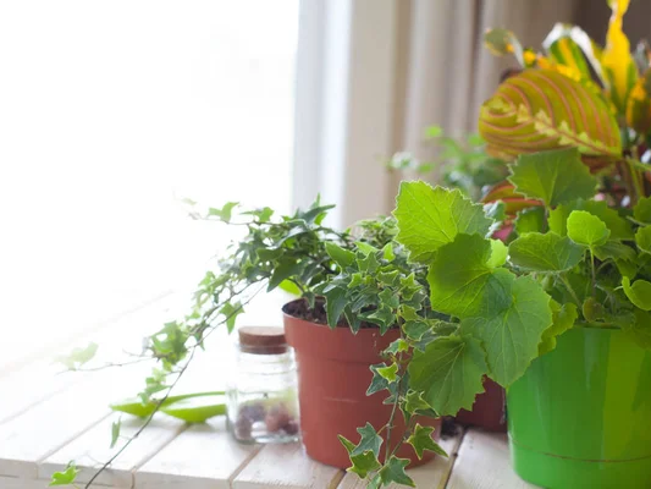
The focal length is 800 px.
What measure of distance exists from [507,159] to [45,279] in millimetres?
560

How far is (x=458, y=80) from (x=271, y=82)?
2.19 ft

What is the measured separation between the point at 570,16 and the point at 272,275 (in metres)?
2.16

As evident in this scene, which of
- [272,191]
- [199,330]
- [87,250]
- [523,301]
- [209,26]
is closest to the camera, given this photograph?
[523,301]

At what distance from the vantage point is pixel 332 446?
0.64 metres

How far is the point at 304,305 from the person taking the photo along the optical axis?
26.9 inches

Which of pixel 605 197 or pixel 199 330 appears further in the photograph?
pixel 605 197

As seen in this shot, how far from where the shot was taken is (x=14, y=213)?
89 cm

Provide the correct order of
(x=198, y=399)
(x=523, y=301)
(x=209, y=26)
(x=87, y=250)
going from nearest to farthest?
(x=523, y=301) → (x=198, y=399) → (x=87, y=250) → (x=209, y=26)

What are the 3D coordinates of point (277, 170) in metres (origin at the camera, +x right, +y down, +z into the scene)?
(-0.09, -0.14, 1.54)

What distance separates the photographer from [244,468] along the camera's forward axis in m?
0.64

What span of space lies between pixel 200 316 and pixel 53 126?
385 mm

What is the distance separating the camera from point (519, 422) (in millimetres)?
614

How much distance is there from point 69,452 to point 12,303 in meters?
0.30

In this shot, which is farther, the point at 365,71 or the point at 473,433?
the point at 365,71

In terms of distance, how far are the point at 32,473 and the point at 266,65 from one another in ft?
3.11

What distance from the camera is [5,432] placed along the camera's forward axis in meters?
0.71

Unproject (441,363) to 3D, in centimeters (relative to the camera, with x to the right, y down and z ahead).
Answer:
(7, 8, 51)

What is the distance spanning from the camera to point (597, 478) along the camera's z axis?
0.59 metres

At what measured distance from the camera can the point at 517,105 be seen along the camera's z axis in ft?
2.51

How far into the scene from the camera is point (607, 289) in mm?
542

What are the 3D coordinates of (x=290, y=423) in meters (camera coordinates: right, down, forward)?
(-0.03, 0.16, 0.71)

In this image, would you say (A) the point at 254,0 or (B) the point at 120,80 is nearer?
(B) the point at 120,80
